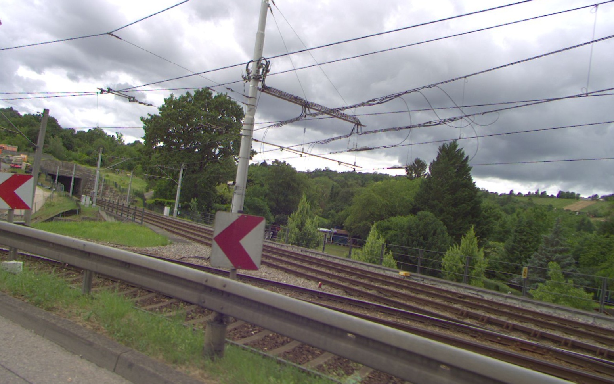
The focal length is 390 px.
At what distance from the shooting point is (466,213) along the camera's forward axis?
63.6 meters

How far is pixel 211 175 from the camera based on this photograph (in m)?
55.0

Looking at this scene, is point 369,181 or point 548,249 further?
point 369,181

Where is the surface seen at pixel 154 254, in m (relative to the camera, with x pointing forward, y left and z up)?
(14.81, 5.96, -2.35)

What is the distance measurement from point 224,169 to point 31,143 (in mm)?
35930

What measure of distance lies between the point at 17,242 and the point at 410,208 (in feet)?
215

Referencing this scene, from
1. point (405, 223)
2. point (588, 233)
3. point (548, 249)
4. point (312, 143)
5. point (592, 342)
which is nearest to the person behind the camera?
point (592, 342)

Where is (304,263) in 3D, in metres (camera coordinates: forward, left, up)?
(18.70, 0.13, -3.28)

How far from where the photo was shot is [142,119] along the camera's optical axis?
57405 mm

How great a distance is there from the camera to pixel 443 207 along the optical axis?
6310 cm

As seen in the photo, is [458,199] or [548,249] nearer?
[548,249]

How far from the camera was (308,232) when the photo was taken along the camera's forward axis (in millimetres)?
42218

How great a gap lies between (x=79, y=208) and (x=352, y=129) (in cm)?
3513

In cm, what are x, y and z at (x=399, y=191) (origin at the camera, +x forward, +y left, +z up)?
(6724, -1545, 0)

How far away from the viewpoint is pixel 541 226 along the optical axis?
209ft

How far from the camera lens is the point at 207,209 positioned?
63405 mm

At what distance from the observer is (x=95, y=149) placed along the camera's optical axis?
4233cm

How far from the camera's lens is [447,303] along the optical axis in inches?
488

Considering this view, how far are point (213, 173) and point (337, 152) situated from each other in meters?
41.7

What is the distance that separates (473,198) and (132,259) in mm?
60530

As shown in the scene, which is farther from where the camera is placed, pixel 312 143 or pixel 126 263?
pixel 312 143

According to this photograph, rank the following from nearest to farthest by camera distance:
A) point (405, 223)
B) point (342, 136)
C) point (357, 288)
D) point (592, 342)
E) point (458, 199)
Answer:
point (592, 342) → point (357, 288) → point (342, 136) → point (405, 223) → point (458, 199)

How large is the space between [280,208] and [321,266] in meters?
50.8
